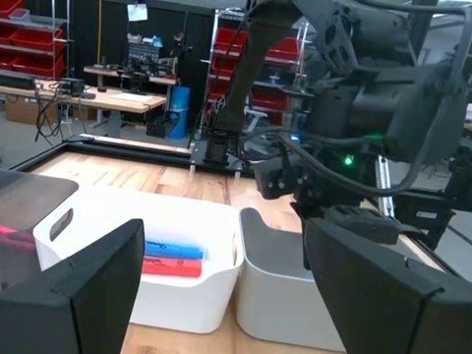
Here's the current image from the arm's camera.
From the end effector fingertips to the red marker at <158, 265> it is 29 centimeters.
